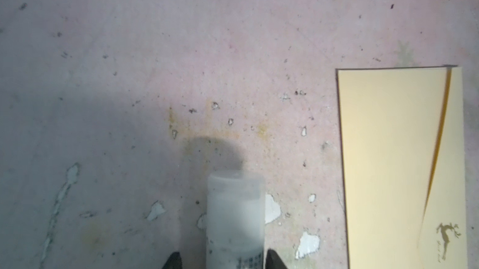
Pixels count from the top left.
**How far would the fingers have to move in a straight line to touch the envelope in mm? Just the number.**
126

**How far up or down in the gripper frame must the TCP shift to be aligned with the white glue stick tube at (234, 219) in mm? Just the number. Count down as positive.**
-24

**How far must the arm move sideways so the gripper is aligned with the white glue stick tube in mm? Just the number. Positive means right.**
+6

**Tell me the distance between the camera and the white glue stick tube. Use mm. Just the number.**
82

